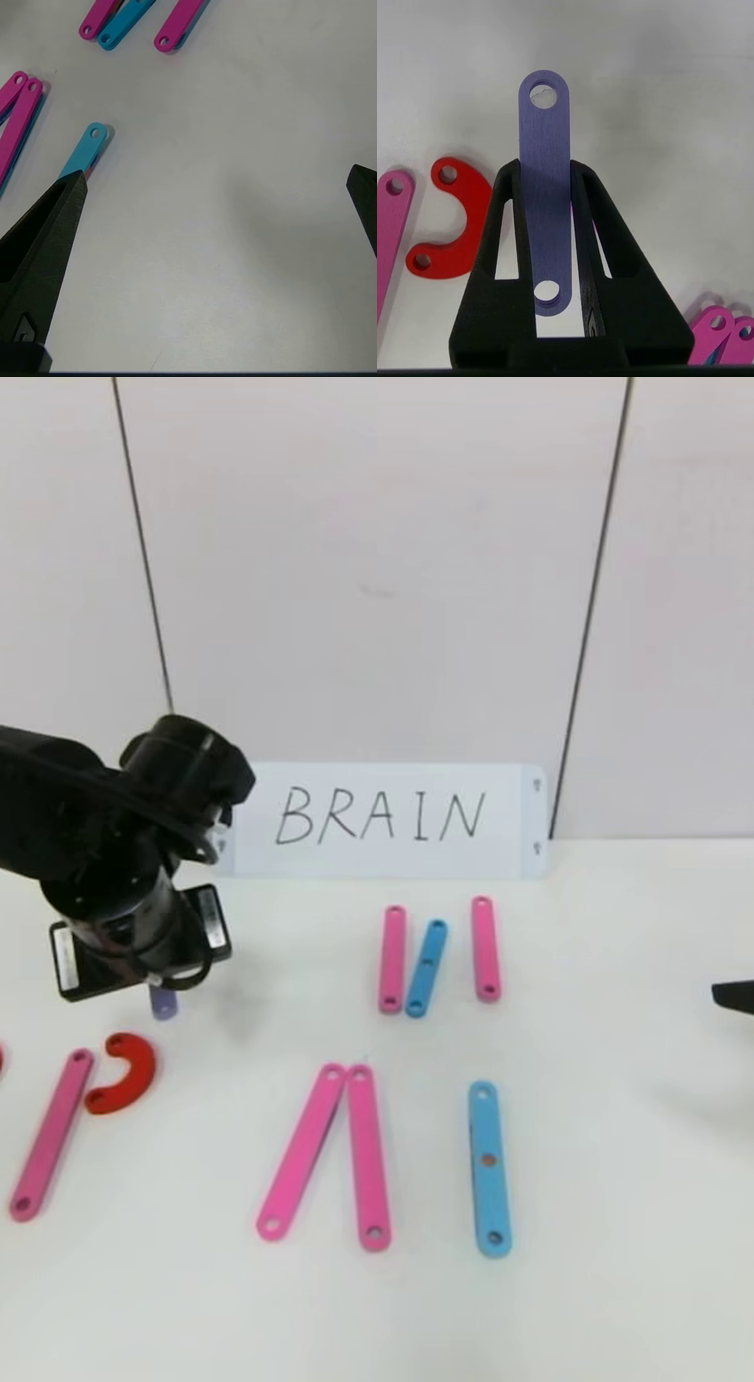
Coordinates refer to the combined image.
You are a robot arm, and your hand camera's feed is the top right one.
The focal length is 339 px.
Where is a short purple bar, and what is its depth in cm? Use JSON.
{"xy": [544, 178], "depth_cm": 12.6}
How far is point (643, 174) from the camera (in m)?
0.190
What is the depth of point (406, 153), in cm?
18.2
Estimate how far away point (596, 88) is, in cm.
18.1
